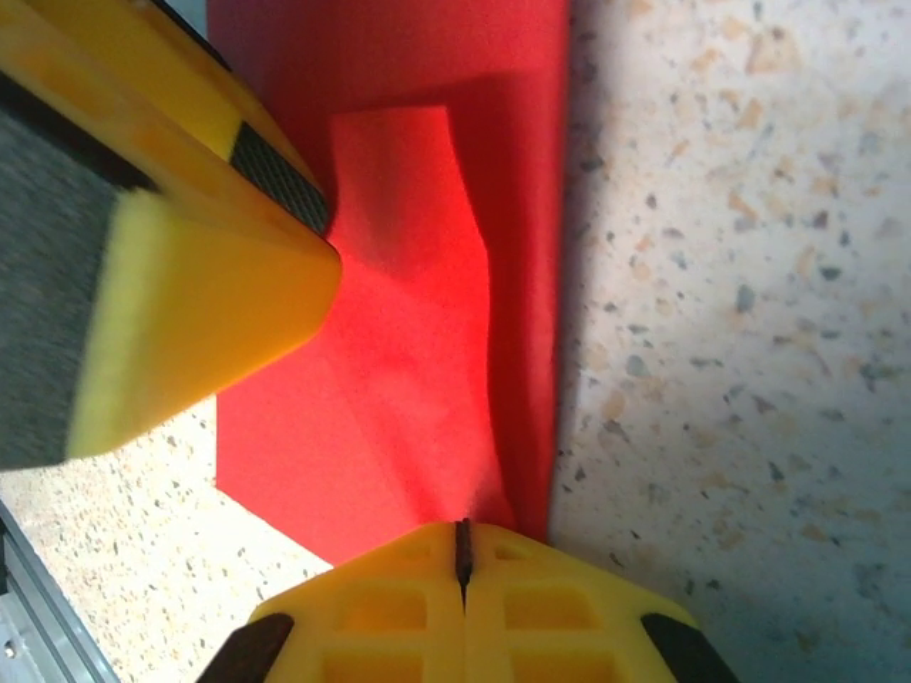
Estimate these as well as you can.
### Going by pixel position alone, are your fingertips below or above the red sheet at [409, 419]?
In the image, the fingertips are below the red sheet at [409, 419].

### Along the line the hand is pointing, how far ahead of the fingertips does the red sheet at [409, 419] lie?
The red sheet at [409, 419]: 1.6 centimeters.

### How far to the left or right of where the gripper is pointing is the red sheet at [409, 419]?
1.0 centimeters left, roughly.

